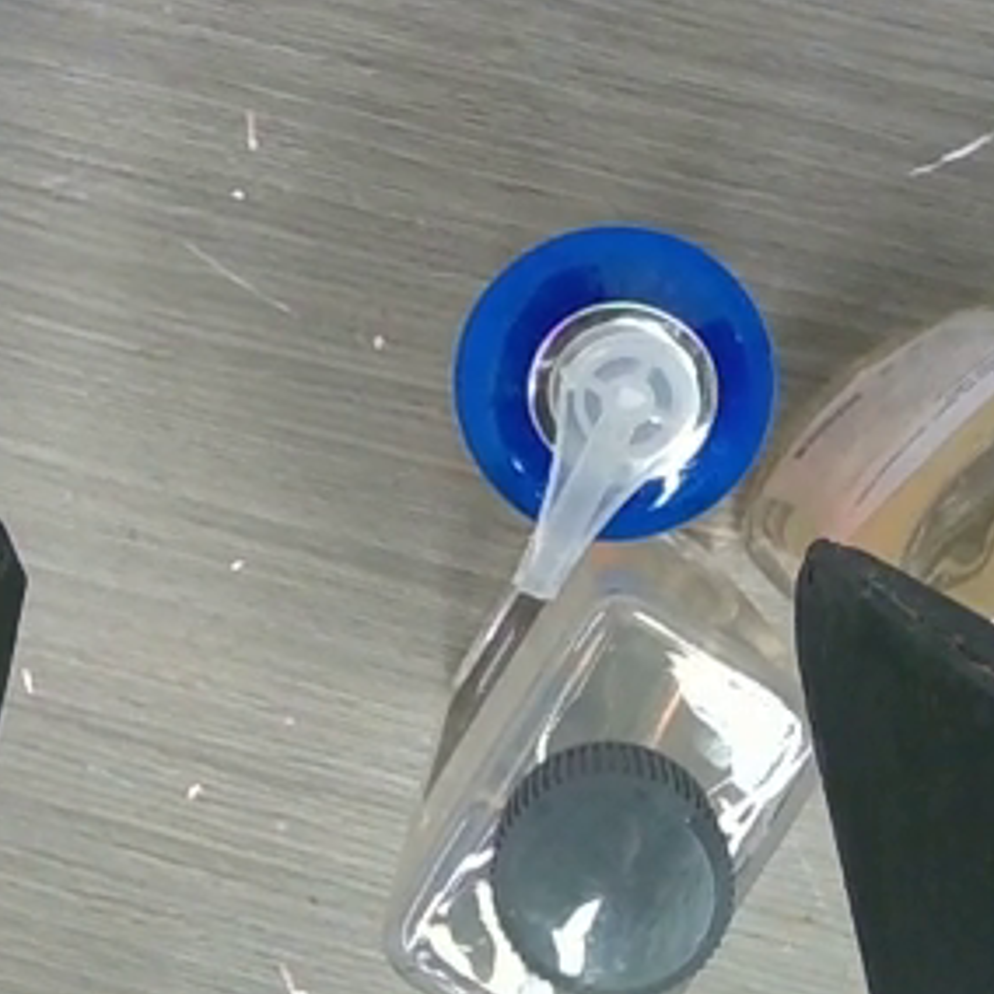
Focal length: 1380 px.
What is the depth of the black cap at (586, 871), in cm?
19.7
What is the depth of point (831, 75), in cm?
36.0
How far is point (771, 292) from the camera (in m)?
0.36
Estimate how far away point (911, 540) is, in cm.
22.1
